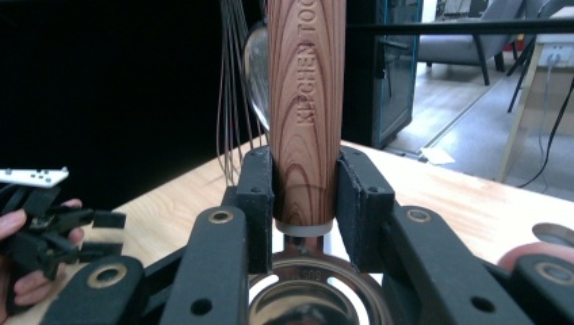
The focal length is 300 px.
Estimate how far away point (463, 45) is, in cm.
263.9
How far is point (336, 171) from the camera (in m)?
0.10
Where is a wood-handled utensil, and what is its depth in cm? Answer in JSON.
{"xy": [306, 102], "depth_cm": 9.0}
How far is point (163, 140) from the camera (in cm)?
119.6
